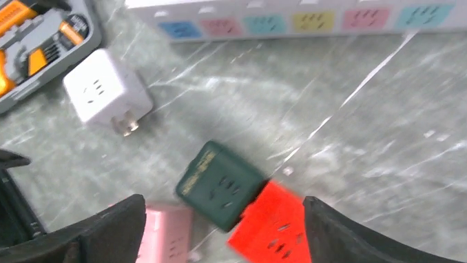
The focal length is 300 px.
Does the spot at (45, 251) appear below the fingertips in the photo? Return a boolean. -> True
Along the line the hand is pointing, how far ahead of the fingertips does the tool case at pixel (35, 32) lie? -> 279 millimeters
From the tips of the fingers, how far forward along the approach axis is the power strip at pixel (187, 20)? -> 191 millimeters
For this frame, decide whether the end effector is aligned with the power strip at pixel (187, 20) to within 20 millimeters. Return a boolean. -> False
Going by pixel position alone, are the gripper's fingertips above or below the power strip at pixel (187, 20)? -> Below
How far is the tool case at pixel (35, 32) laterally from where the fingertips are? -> 243 millimeters to the left
